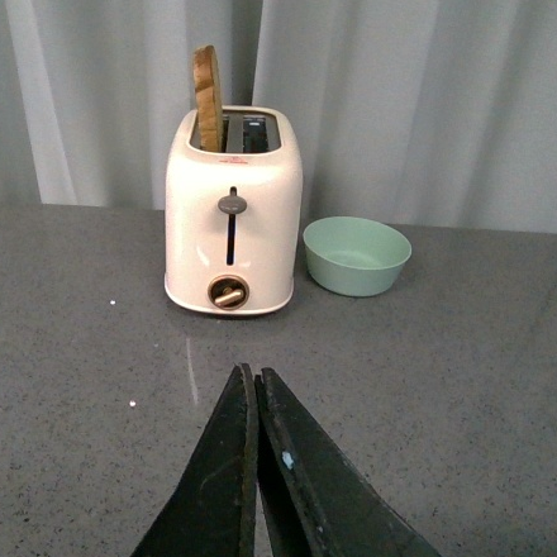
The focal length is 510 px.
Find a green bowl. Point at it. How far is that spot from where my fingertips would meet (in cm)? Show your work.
Where the fingertips would meet: at (248, 384), depth: about 10.2 cm
Green bowl: at (358, 257), depth: about 62.4 cm
Forward = object depth - fingertip depth = 62.4 - 10.2 = 52.2 cm
Right of the fingertips: about 18.2 cm
Down from the fingertips: about -4.7 cm
Distance = sqrt(forward^2 + right^2 + down^2) = sqrt(52.2^2 + 18.2^2 + (-4.7)^2) = 55.5 cm
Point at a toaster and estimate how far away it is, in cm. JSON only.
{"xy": [232, 200], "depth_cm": 41.9}
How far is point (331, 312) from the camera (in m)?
0.537
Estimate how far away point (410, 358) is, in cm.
47.4
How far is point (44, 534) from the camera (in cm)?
32.3
